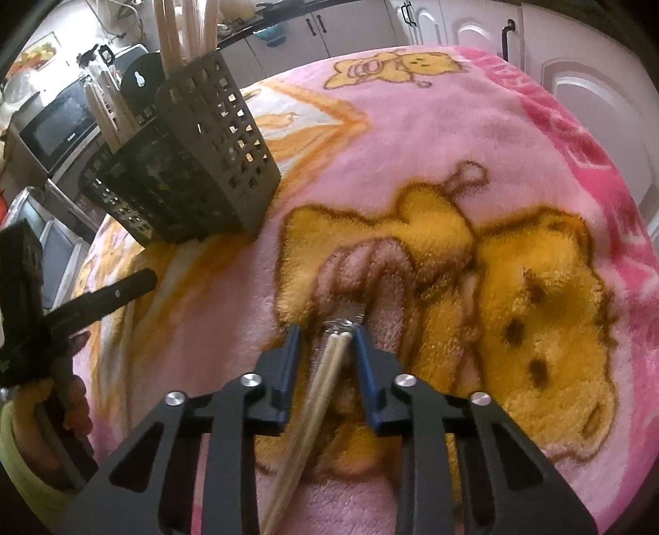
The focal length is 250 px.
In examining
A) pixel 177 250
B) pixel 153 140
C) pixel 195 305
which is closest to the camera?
pixel 153 140

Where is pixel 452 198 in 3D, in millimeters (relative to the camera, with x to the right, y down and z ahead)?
(75, -43, 134)

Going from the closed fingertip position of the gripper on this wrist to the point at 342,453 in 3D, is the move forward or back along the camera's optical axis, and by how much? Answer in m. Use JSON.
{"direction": "back", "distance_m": 0.039}

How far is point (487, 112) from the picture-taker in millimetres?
163

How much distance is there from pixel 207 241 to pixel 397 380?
176 millimetres

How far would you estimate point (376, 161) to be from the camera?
6.67 inches

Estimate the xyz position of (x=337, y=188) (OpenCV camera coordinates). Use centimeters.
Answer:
(0.7, -5.6, 16.8)

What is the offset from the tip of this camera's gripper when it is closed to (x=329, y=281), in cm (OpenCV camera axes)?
(0.0, -3.0, 0.6)

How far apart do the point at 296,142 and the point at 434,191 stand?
0.472ft

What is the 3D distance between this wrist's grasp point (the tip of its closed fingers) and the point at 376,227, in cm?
6.8

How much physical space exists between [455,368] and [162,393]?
18.2cm

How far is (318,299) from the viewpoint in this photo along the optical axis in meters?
0.13

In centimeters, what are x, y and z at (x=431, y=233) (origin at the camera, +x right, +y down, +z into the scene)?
(5.7, -2.0, 12.8)

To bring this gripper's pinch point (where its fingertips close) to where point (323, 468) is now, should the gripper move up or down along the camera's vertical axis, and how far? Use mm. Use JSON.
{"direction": "down", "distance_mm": 53}

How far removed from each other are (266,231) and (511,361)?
16.4cm

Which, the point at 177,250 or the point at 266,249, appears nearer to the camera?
the point at 266,249

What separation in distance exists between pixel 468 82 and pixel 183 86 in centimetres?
29.1

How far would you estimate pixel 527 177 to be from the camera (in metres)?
0.12

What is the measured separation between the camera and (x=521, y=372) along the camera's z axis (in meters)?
0.08

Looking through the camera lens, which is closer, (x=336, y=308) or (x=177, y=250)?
(x=336, y=308)

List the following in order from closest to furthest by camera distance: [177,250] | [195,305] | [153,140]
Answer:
[153,140] → [195,305] → [177,250]

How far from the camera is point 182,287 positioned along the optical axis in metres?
0.17

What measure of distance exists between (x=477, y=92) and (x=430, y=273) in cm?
23.2

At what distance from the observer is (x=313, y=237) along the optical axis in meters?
0.15

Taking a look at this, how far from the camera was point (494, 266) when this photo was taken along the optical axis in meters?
0.11

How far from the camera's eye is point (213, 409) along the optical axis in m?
0.07

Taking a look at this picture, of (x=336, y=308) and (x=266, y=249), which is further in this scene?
(x=266, y=249)
